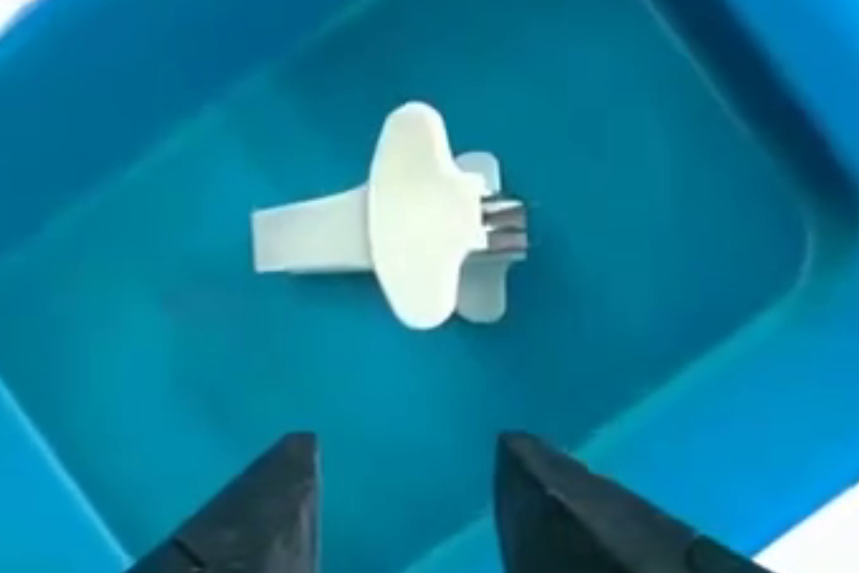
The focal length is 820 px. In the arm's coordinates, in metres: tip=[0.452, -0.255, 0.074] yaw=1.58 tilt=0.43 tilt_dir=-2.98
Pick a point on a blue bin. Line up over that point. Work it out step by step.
Blue bin: at (799, 135)
Going straight down, the gripper lands at: (410, 426)
Offset right in the image ≈ 0.082 m
Offset up in the image ≈ 0.062 m
Image right, in the arm's axes = (cos(yaw), sin(yaw)) = (cos(1.58), sin(1.58)) = (-0.009, 1.000)
Image up, in the arm's axes = (-sin(yaw), cos(yaw)) = (-1.000, -0.009)
Move = offset right · image right + offset up · image up = 0.082 · (-0.009, 1.000) + 0.062 · (-1.000, -0.009) = (-0.063, 0.081) m
New position = tip + move = (0.452, -0.255) + (-0.063, 0.081) = (0.389, -0.174) m
Length of the move = √((-0.063)² + 0.081²) = 0.103 m
Lined up before moving (within 0.02 m)? 0.103 ≥ 0.02, so no
